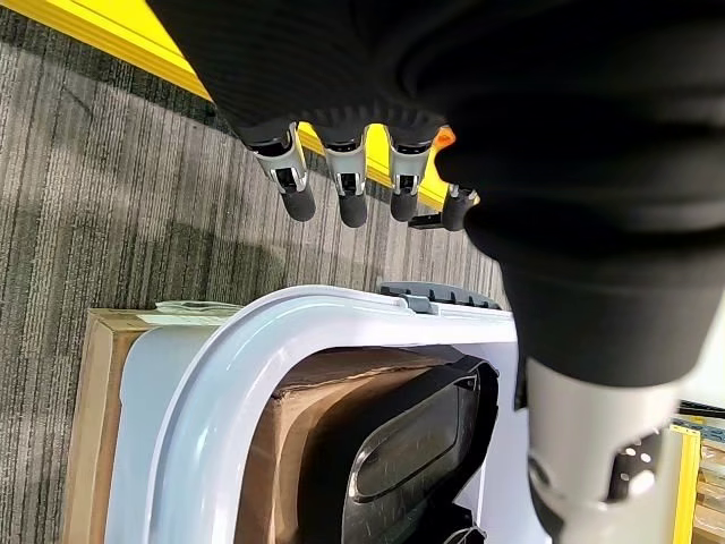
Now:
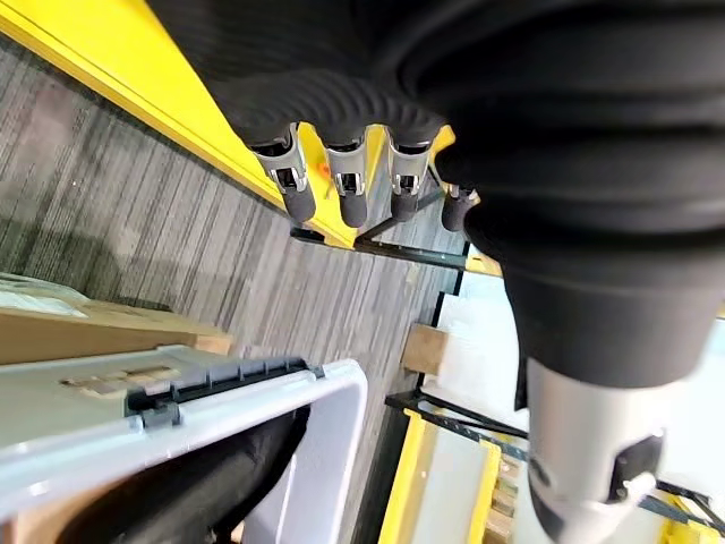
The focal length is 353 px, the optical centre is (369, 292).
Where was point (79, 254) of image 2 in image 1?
[245, 270]
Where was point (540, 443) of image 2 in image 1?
on the gripper
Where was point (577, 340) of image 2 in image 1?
on the gripper
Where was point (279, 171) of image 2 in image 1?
on the gripper
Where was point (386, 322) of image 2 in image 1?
hidden
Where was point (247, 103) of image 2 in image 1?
on the gripper
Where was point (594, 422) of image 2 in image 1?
on the gripper
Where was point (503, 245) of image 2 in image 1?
on the gripper
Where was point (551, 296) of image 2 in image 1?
on the gripper
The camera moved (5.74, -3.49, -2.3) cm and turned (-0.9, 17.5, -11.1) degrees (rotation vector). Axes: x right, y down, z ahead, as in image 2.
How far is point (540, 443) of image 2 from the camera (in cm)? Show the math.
Same point in image 1: it moves with the camera, so can't triangulate
Estimated depth: about 9.7 cm
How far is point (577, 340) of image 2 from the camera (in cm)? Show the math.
Same point in image 1: it moves with the camera, so can't triangulate
Estimated depth: about 6.8 cm
